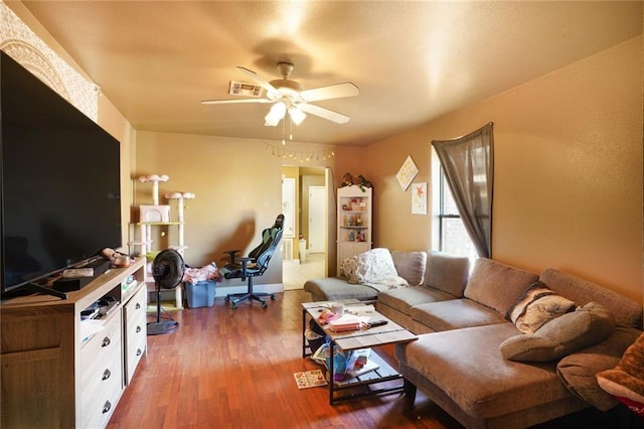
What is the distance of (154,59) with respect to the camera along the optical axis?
2.26m

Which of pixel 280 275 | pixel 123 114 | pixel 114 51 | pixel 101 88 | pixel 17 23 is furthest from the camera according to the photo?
pixel 280 275

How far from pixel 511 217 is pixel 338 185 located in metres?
2.99

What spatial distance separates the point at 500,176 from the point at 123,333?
341cm

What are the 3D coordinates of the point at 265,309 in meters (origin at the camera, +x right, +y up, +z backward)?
(-0.75, -1.26, -4.05)

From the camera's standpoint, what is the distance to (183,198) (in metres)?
4.28

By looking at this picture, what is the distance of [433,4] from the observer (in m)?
1.61

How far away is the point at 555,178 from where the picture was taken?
245 cm

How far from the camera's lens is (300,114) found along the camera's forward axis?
262 centimetres

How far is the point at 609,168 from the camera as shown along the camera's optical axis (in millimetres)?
2121

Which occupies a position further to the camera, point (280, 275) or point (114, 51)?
point (280, 275)

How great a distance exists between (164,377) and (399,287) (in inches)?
98.3

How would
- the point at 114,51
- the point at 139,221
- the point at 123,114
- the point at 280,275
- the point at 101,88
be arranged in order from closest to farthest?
1. the point at 114,51
2. the point at 101,88
3. the point at 123,114
4. the point at 139,221
5. the point at 280,275

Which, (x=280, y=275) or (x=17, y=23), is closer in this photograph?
(x=17, y=23)

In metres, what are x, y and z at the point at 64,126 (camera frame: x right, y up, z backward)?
(-1.36, 0.46, -1.61)

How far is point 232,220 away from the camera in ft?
15.5

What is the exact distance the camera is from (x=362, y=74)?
2467mm

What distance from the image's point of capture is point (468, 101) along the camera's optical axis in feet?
10.2

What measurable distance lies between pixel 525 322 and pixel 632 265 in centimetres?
76

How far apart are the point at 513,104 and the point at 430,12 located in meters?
1.59

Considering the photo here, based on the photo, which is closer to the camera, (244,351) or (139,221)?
(244,351)

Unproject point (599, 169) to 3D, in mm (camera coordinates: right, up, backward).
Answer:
(1978, 319, -2178)

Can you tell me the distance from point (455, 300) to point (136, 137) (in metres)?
4.51
